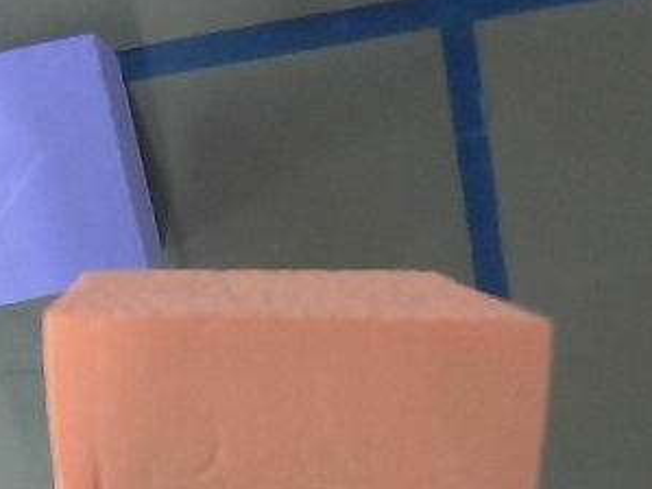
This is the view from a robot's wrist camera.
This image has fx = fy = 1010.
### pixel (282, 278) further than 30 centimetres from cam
No.

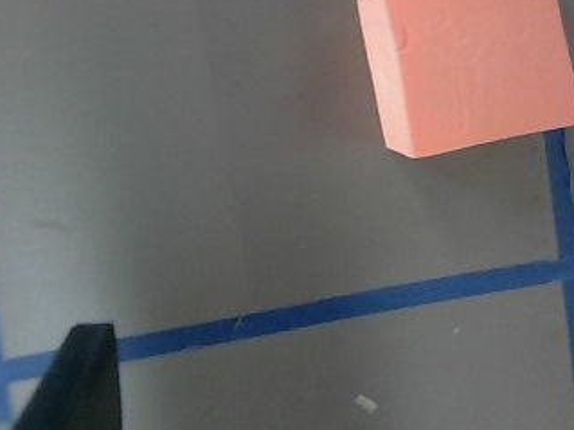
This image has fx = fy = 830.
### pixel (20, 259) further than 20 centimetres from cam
Yes.

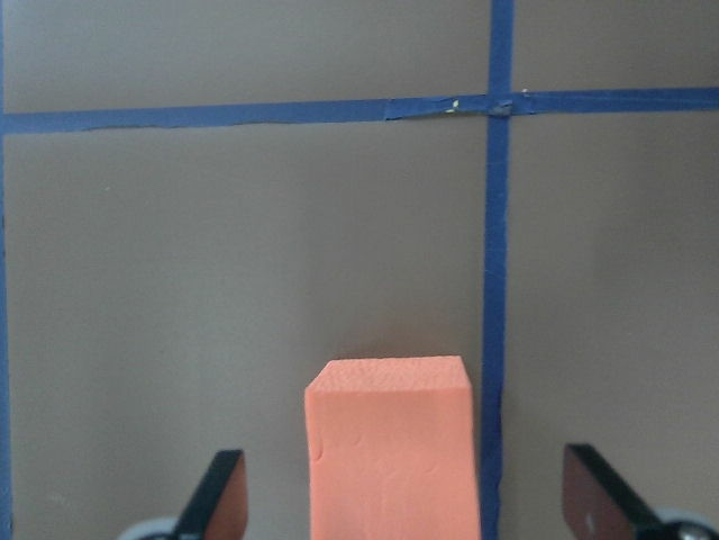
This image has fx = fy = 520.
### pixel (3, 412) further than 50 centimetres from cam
No.

